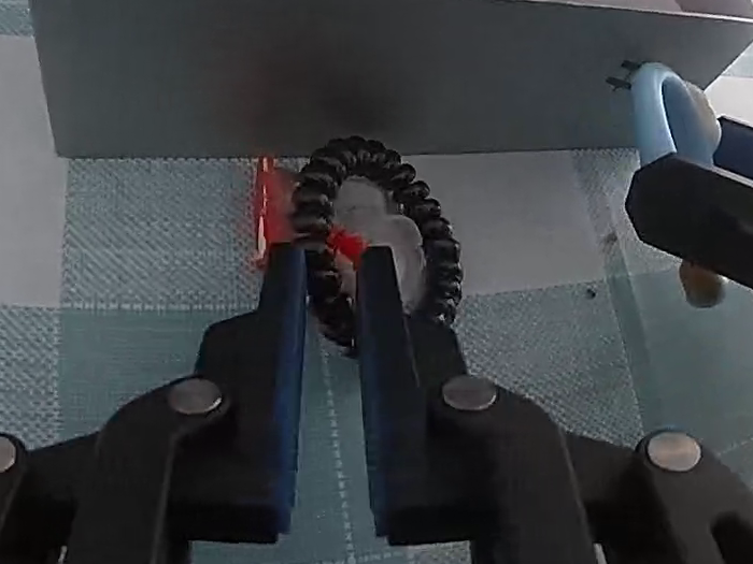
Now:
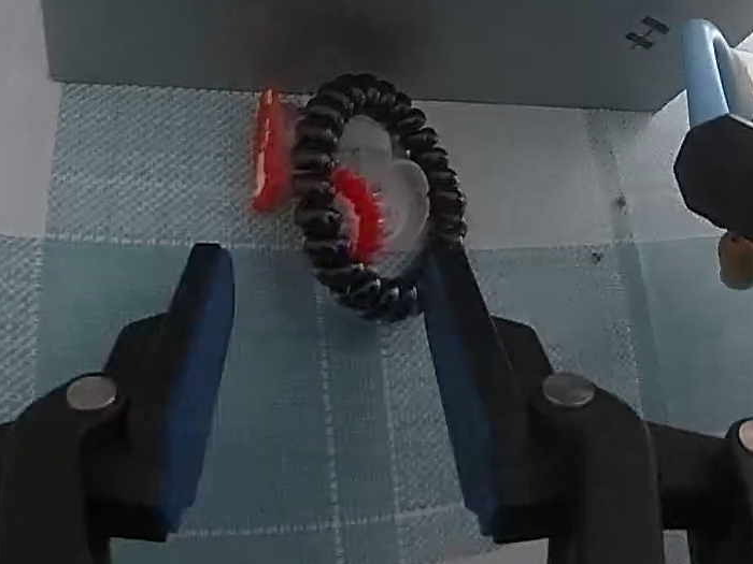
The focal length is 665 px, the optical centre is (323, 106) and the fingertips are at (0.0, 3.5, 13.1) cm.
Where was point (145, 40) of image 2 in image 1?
[145, 116]
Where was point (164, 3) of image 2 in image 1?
[162, 83]
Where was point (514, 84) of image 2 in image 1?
[502, 133]
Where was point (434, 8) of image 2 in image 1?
[419, 70]
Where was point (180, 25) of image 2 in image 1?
[177, 101]
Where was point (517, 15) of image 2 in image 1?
[499, 70]
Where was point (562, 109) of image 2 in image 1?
[550, 152]
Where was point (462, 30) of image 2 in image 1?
[448, 88]
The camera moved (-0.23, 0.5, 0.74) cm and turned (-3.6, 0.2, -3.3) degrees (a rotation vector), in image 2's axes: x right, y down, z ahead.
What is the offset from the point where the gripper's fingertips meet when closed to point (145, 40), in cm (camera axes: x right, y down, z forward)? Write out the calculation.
In image 1: (145, 116)
Lens distortion: too large to triangulate
Depth by eye ≈ 13.3 cm
Right of the camera ≈ -3.7 cm
Down from the camera ≈ -1.4 cm
From the fingertips = (right, down, depth) − fingertips = (-3.7, -1.4, 13.3) − (0.0, 3.5, 13.1) = (-3.7, -4.9, 0.2) cm
Between the fingers? no
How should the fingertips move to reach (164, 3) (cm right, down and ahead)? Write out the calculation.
In image 1: (162, 83)
Lens distortion: small
Without the rotation = (162, 83) rotated by (3.6, -0.2, 3.3) degrees = (162, 32)
Parallax in y = 32 − 3 = 29 px
Pixels from centre = 32 − 106 = -74 px
Depth = (focal length × move down − pixels from centre × move ahead) ÷ parallax = (665 × 0.5 − (-74) × 0.74) ÷ 29 = (332.5 − (-54.76)) ÷ 29 = 387.26 ÷ 29 = 13.4 cm
Right of the camera = (x − centre x) × depth ÷ focal length = (164 − 323) × 13.4 ÷ 665 = -3.2 cm
Down from the camera = (y − centre y) × depth ÷ focal length = (3 − 106) × 13.4 ÷ 665 = -2.1 cm
From the fingertips = (right, down, depth) − fingertips = (-3.2, -2.1, 13.4) − (0.0, 3.5, 13.1) = (-3.2, -5.6, 0.3) cm
Between the fingers? no
